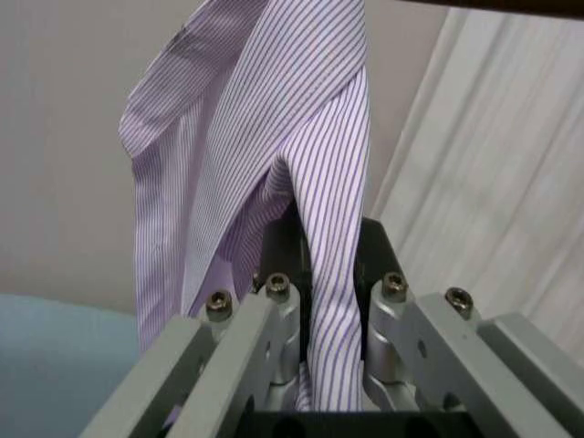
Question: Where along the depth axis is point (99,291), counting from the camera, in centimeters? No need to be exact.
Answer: About 70 cm

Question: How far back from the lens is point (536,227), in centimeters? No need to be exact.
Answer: About 54 cm

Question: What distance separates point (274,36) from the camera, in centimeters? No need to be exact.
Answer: About 12 cm

